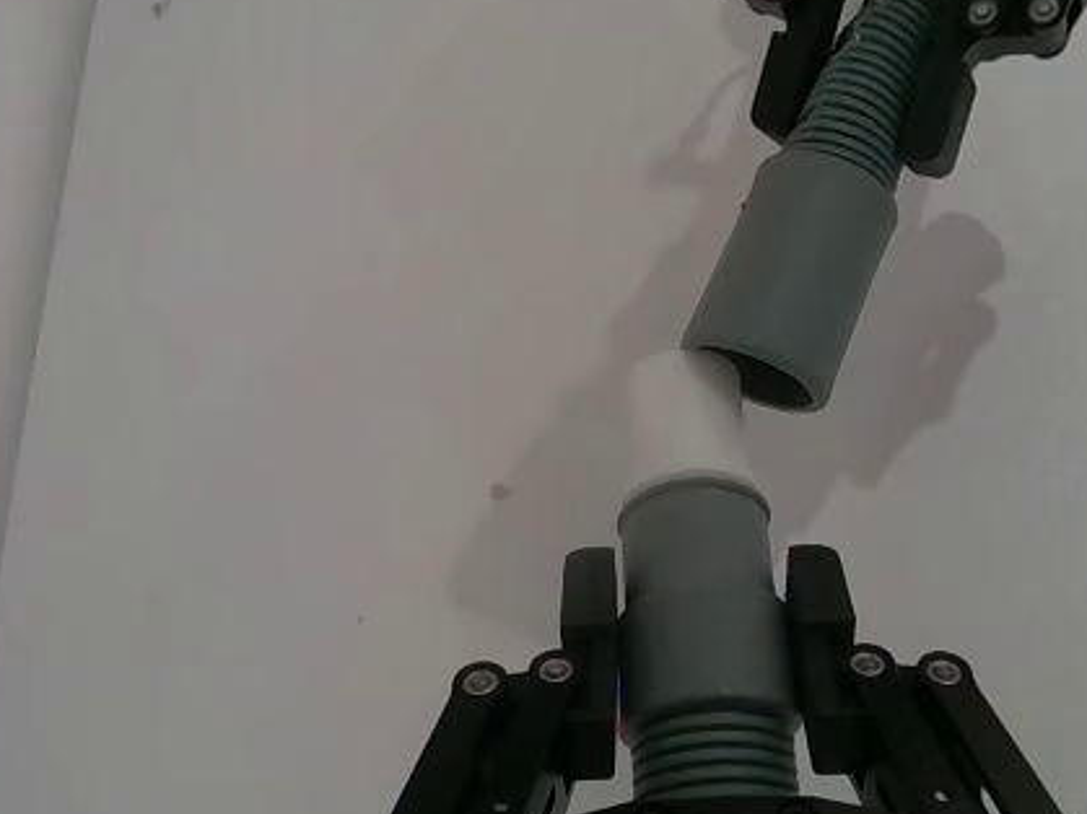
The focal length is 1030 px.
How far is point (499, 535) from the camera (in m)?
0.223
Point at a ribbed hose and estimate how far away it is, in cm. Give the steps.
Position in the image: (706, 755)
Edges: (635, 757), (793, 751)
Size in the image = √((793 - 635)² + (757 - 751)²) = 158 px
True size ≈ 2.0 cm
Distance from the camera = focal length · true size / size in the image = 1030 · 2.0 / 158 = 13.0 cm
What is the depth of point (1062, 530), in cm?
20.3
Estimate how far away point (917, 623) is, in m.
0.198
